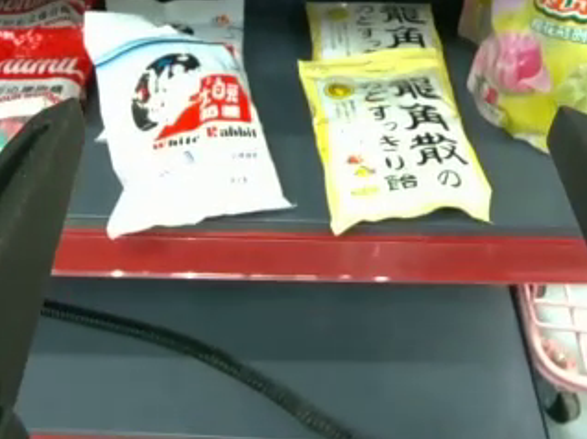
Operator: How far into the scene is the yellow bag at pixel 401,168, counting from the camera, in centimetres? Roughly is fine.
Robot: 45
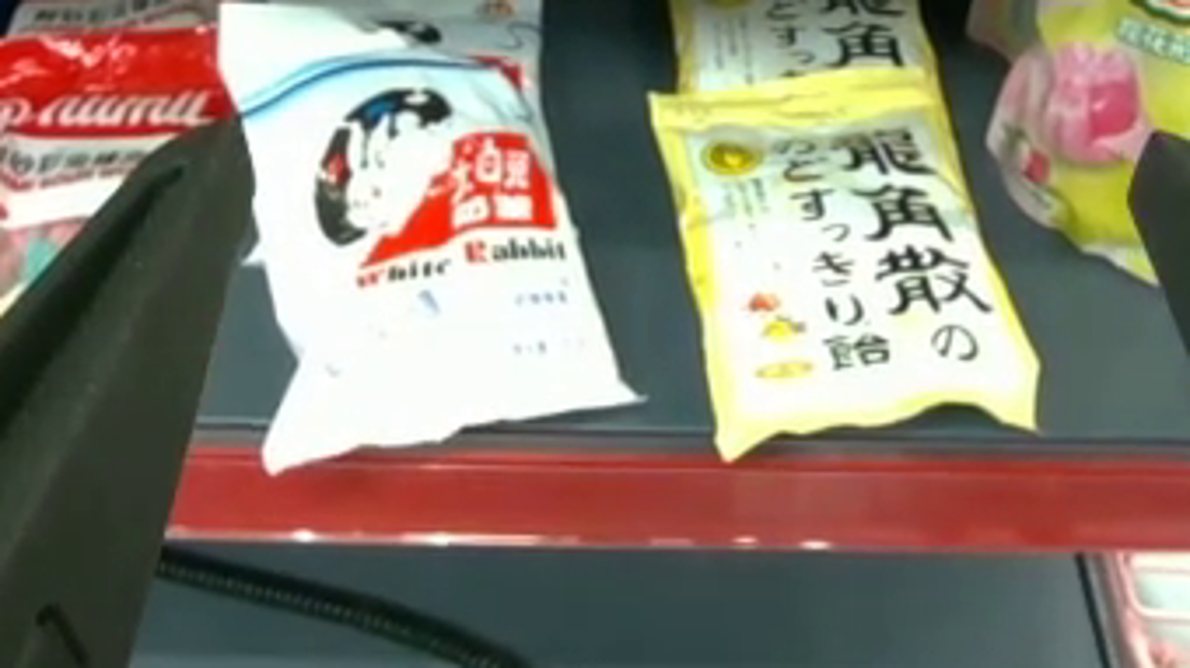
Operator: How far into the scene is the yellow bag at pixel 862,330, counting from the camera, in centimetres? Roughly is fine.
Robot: 42
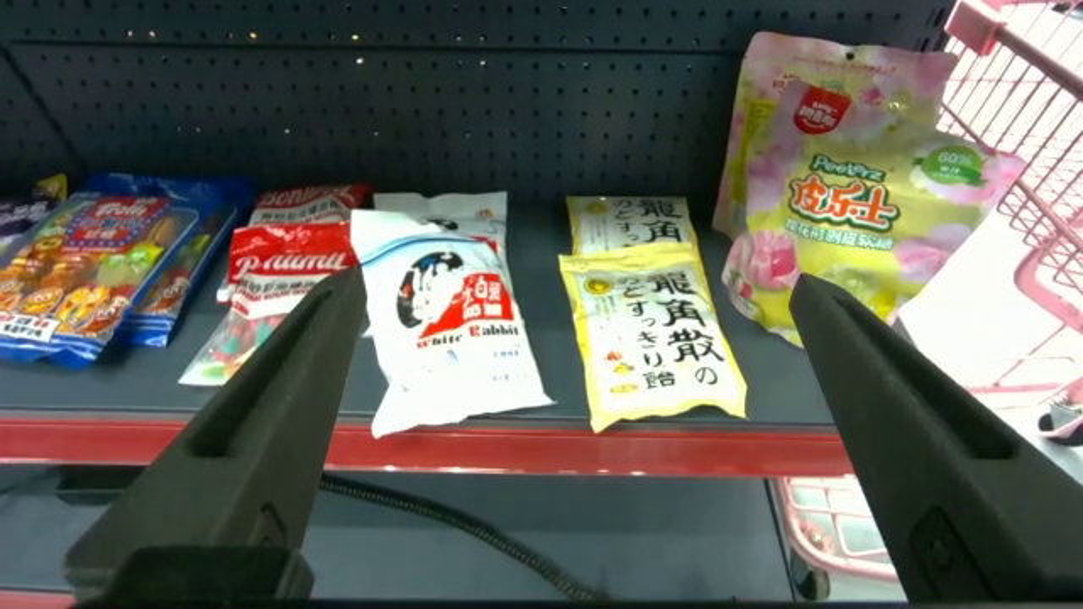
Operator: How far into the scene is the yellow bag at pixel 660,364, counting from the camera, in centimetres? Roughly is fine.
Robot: 42
